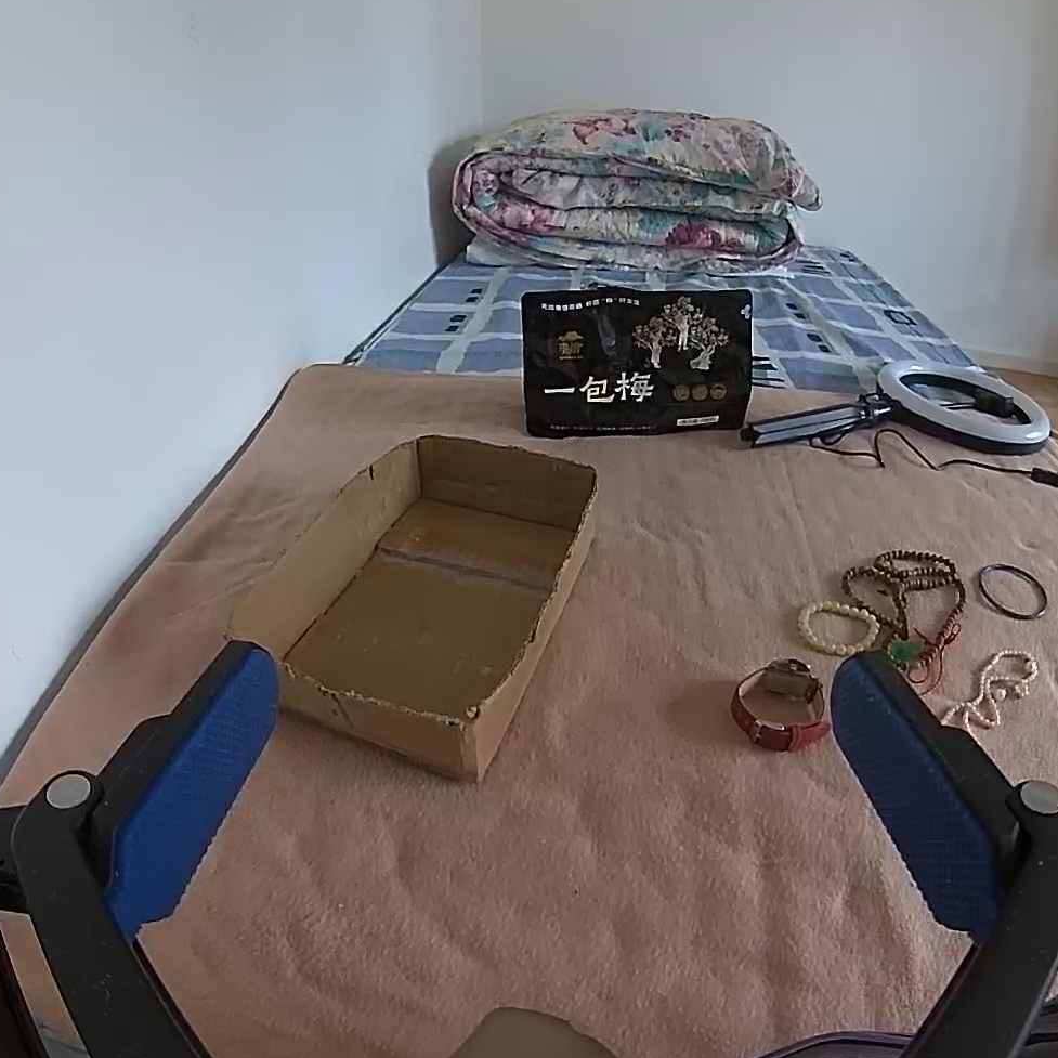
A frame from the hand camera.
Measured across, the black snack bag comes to 14.6 centimeters.
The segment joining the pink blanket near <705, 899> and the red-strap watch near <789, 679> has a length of 15.6 centimeters.
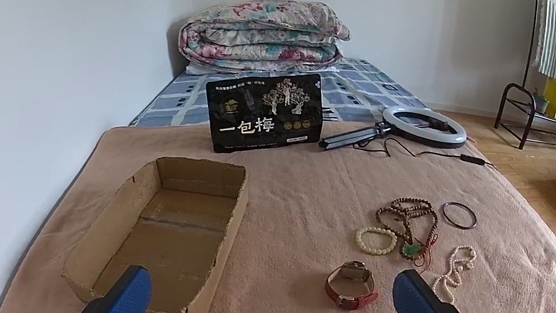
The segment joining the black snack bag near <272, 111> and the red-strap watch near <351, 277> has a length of 37.3 centimeters.
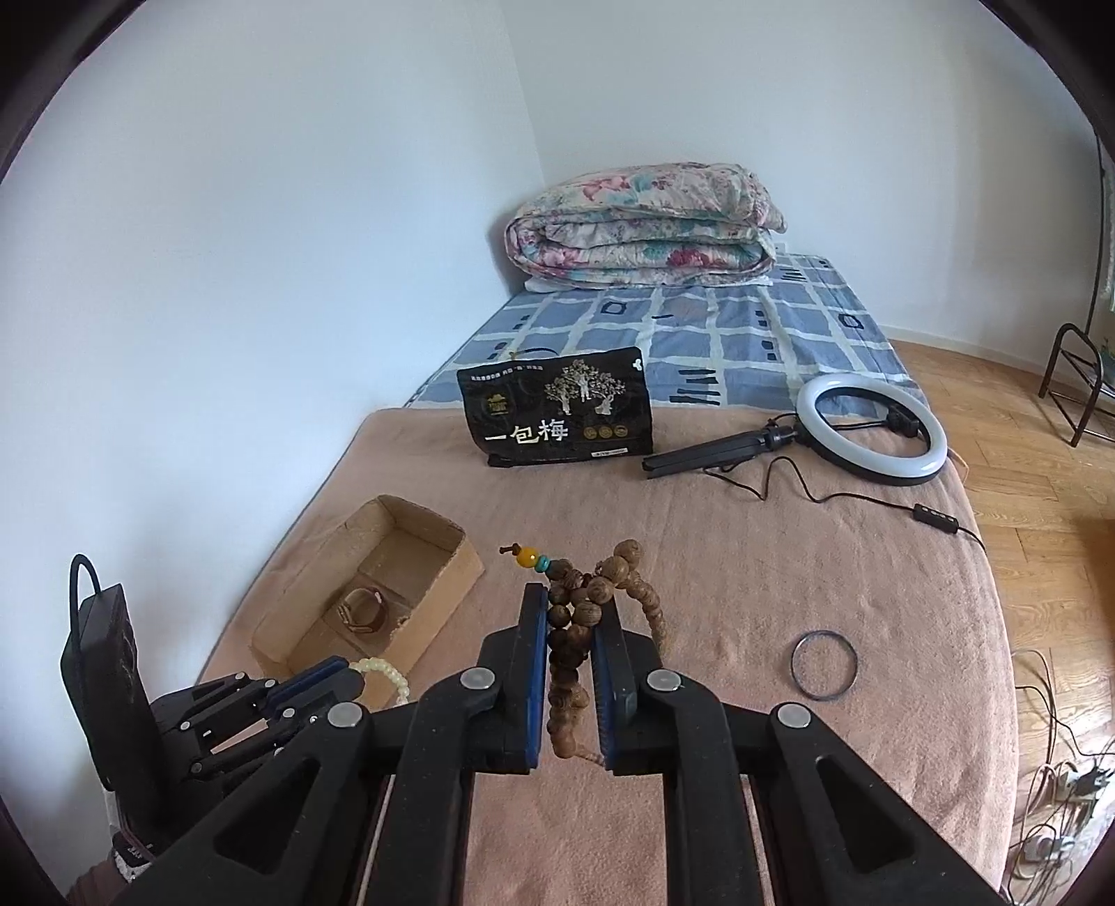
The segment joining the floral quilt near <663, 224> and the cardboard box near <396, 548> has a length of 97.4 centimeters.
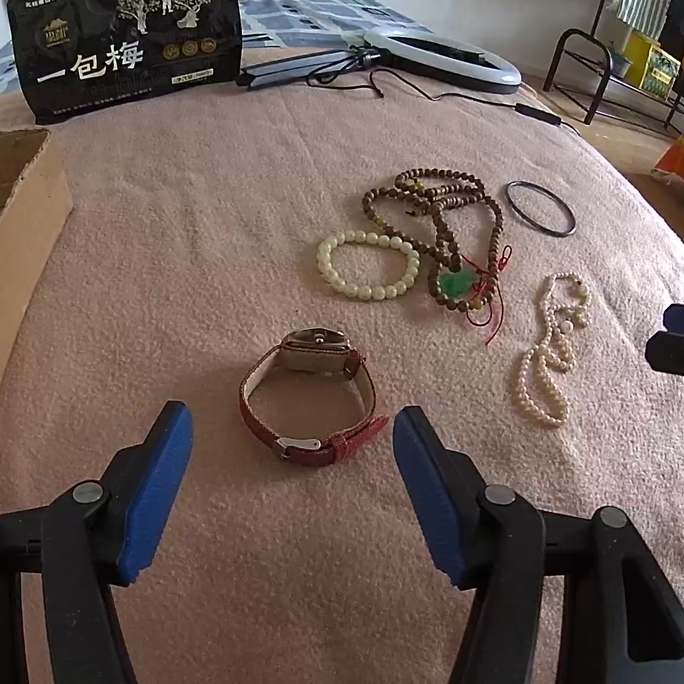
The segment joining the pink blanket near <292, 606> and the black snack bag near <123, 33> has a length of 46.7 centimeters.
